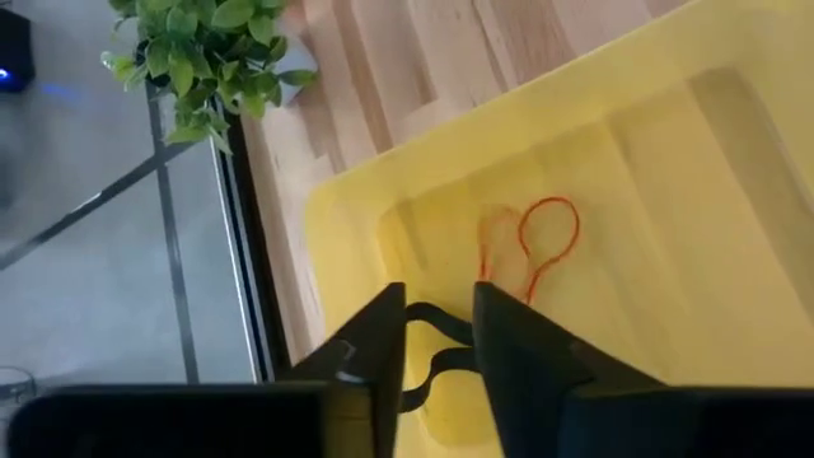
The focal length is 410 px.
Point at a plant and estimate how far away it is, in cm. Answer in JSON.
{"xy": [210, 48], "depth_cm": 25.1}
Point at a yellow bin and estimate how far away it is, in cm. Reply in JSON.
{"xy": [659, 132], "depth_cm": 22.6}
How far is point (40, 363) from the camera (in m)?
2.272
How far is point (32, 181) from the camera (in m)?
2.514
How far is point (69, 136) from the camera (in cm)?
235.8
